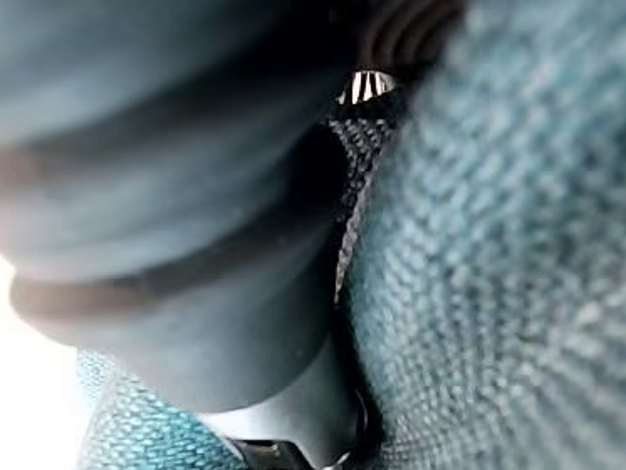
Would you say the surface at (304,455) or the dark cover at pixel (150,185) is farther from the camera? The surface at (304,455).
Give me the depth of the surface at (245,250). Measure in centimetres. 6.3cm.
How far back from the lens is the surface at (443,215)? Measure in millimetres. 61mm.
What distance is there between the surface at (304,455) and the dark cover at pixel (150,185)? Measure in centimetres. 5.1cm.
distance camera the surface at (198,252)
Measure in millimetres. 62mm.
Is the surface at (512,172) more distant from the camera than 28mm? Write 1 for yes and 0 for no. 1
